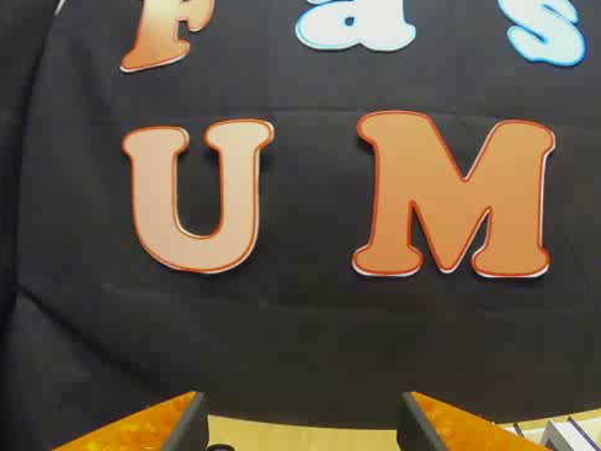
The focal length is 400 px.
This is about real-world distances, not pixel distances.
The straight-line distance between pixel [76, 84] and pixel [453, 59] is 33.5 inches.
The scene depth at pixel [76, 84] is 30.7 inches.
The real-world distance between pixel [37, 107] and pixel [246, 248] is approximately 26.3 inches.
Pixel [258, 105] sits 29.2 inches from the camera.
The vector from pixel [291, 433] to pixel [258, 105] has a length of 30.6 inches.
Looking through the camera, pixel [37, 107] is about 30.6 inches away.
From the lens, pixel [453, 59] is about 27.4 inches away.
